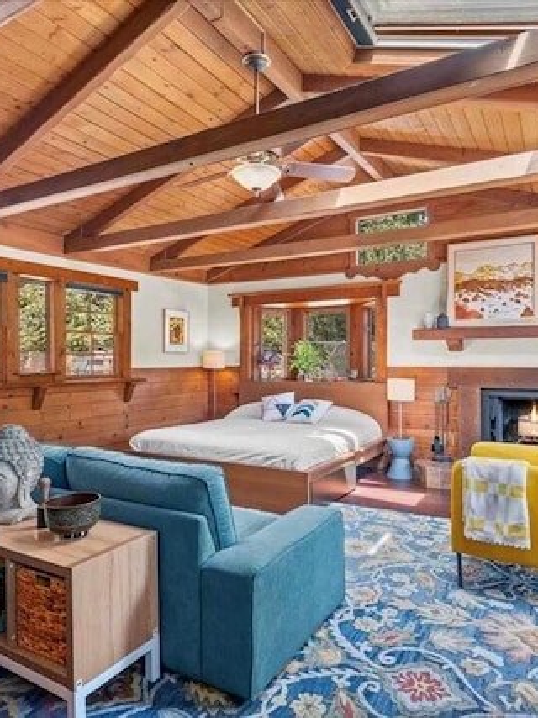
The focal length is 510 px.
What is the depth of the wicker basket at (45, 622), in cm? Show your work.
Edge pixels: (43, 572), (43, 659)
Real size ≈ 32.5 cm
Apparent size = 659 - 572 = 87 px
Distance = focal length · real size / apparent size = 510 · 32.5 / 87 = 190.5 cm
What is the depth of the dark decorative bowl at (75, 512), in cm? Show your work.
Edge pixels: (44, 514), (101, 514)
Real size ≈ 22.0 cm
Apparent size = 101 - 44 = 57 px
Distance = focal length · real size / apparent size = 510 · 22.0 / 57 = 196.8 cm
